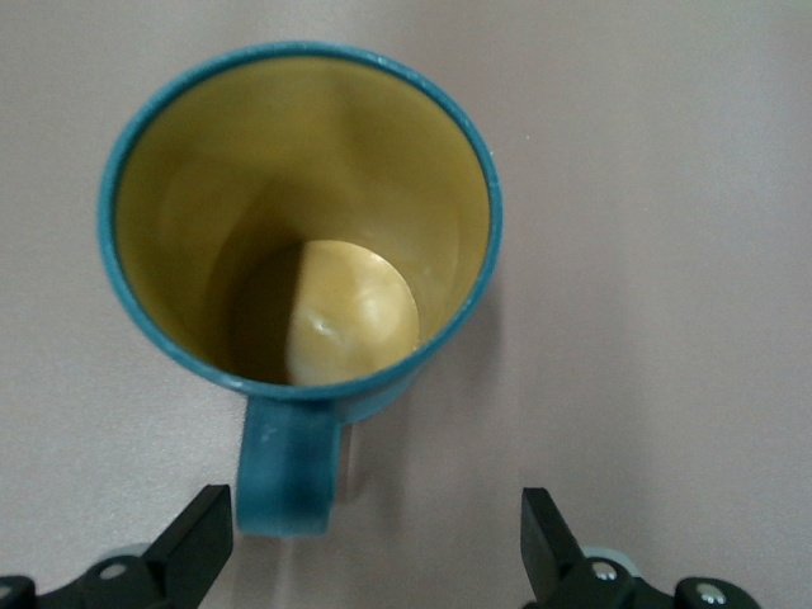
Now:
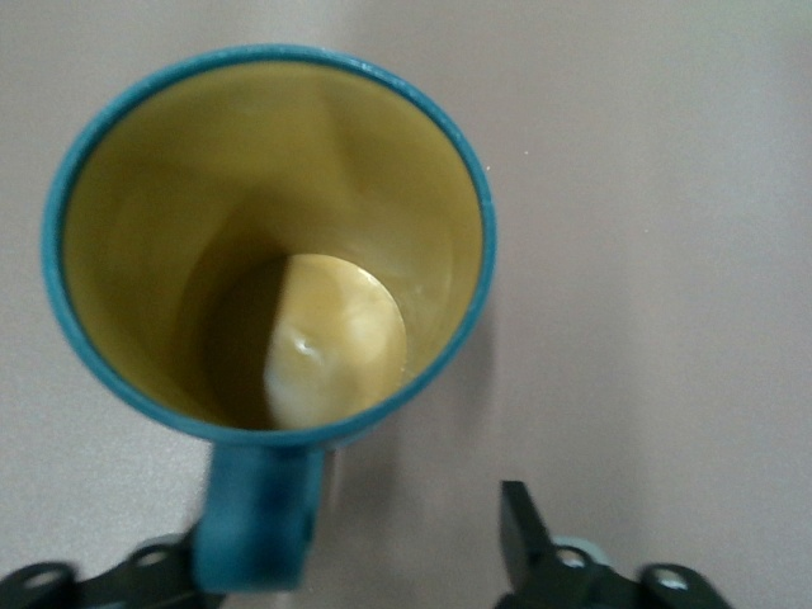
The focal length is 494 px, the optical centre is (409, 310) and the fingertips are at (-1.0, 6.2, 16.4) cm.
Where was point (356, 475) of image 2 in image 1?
[370, 455]
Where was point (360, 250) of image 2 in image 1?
[373, 236]
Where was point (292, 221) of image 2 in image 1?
[309, 208]
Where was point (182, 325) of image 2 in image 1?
[210, 307]
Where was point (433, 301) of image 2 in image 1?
[441, 282]
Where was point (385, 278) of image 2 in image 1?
[396, 262]
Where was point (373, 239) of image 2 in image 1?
[385, 224]
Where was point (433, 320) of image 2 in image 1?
[441, 300]
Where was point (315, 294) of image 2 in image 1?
[330, 278]
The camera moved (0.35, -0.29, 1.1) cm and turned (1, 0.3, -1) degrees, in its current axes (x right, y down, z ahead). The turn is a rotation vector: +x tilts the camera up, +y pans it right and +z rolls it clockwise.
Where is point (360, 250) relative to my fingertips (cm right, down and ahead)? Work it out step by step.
In image 1: (373, 236)
Lens distortion: small
Without the rotation = (373, 236) rotated by (-1, -0.3, 1) degrees = (372, 244)
Shift in x = 372 - 360 = 12 px
Pixels from centre = 372 - 409 = -37 px
Depth = (focal length * move right - pixels from centre * move ahead) / shift = (494 * 0.35 - (-37) * 1.1) / 12 = (172.9 - (-40.7)) / 12 = 213.6 / 12 = 17.8 cm
Right of the camera = (x - centre x) * depth / focal length = (360 - 409) * 17.8 / 494 = -1.8 cm
Down from the camera = (y - centre y) * depth / focal length = (250 - 310) * 17.8 / 494 = -2.2 cm
Offset = (right, down, depth) - fingertips = (-1.8, -2.2, 17.8) - (-1.0, 6.2, 16.4) = (-0.8, -8.4, 1.4) cm
Between the fingers? no
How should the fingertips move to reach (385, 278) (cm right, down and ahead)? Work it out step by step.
In image 1: (396, 262)
Lens distortion: small
Without the rotation = (396, 262) rotated by (-1, -0.3, 1) degrees = (394, 270)
Shift in x = 394 - 385 = 9 px, too small to triangulate
Estimated depth: about 17.9 cm
Right of the camera = (x - centre x) * depth / focal length = (385 - 409) * 17.9 / 494 = -0.9 cm
Down from the camera = (y - centre y) * depth / focal length = (278 - 310) * 17.9 / 494 = -1.2 cm
Offset = (right, down, depth) - fingertips = (-0.9, -1.2, 17.9) - (-1.0, 6.2, 16.4) = (0.1, -7.4, 1.5) cm
Between the fingers? no
